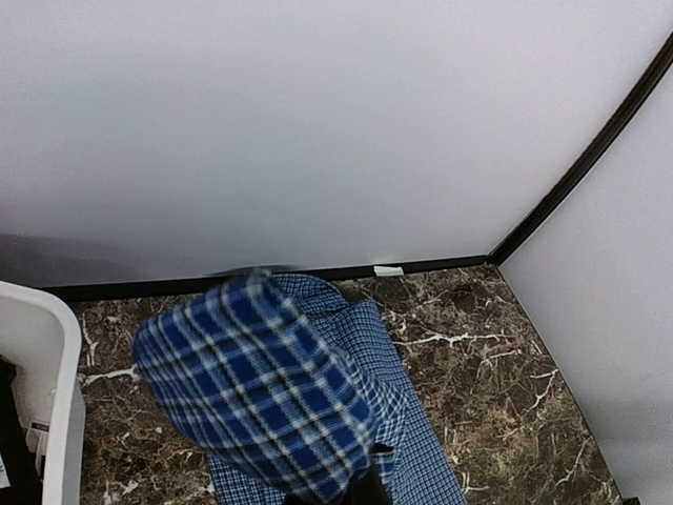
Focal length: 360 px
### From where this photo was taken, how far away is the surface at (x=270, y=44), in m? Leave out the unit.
0.273

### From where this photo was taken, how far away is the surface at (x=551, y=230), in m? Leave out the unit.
0.738

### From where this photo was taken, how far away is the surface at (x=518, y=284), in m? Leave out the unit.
0.822

